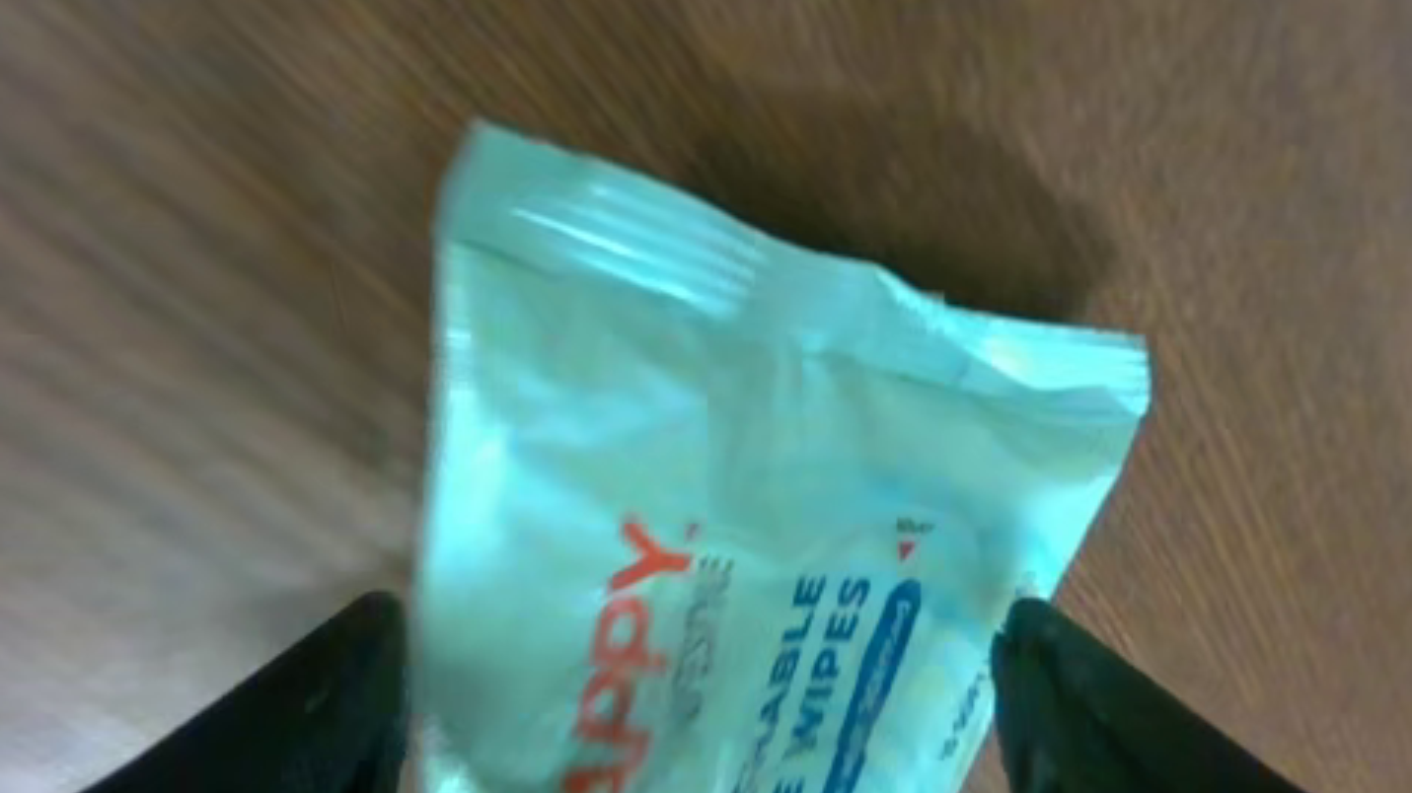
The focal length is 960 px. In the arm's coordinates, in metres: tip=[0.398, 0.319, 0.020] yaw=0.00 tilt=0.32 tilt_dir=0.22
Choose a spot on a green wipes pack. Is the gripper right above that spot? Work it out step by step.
Green wipes pack: pixel (777, 460)
Spot straight below the gripper: (696, 648)
Offset right in the picture ≈ 0.009 m
Offset up in the picture ≈ 0.017 m
Picture right, in the arm's axes = (cos(yaw), sin(yaw)) = (cos(0.00), sin(0.00)) = (1.000, 0.000)
Picture up, in the arm's axes = (-sin(yaw), cos(yaw)) = (0.000, 1.000)
Move = offset right · picture right + offset up · picture up = 0.009 · (1.000, 0.000) + 0.017 · (0.000, 1.000) = (0.009, 0.017) m
Target = tip + move = (0.398, 0.319) + (0.009, 0.017) = (0.407, 0.336) m
Length of the move = √(0.009² + 0.017²) = 0.019 m
Lined up (within 0.02 m)? 0.019 < 0.02, so yes
